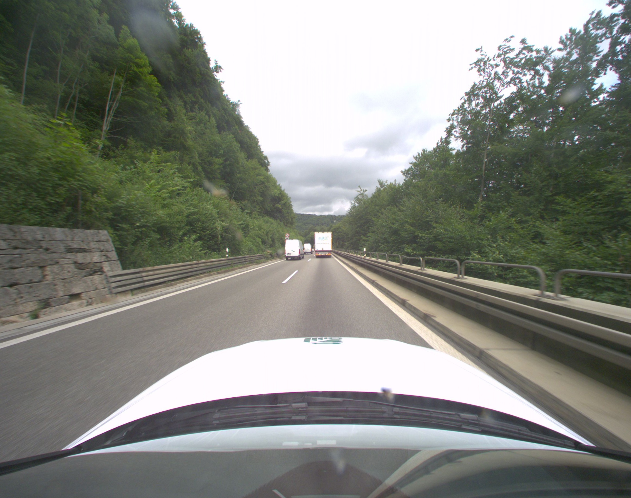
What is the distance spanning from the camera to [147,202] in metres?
10.5

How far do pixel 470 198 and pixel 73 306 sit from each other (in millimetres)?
30307

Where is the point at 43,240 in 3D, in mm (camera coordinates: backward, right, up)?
(-5826, -6827, 174)

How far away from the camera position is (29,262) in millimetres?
5421

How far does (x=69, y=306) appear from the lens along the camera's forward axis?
594cm

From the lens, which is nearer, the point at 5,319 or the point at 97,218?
the point at 5,319

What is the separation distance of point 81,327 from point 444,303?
7853 mm

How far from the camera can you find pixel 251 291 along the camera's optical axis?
854 centimetres

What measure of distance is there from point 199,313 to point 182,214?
11.2m

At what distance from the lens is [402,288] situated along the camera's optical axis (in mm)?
7993

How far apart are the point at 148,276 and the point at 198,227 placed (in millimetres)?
7413

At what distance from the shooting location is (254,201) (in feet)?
195

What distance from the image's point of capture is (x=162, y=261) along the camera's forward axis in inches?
426

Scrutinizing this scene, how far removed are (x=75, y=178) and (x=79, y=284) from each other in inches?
129

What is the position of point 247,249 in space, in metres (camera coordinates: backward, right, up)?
(-21.33, -6.53, -0.19)

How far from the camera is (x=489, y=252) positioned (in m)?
11.5

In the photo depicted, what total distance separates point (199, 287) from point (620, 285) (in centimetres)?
1459

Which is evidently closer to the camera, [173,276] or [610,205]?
[173,276]

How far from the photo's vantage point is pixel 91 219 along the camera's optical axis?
24.6 feet

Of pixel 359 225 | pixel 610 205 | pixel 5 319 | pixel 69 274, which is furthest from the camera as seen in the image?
pixel 359 225

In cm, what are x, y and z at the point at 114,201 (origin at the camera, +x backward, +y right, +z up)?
(-958, -833, 186)

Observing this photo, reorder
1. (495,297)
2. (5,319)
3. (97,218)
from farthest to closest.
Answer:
(97,218) → (5,319) → (495,297)

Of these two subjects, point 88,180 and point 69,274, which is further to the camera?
point 88,180
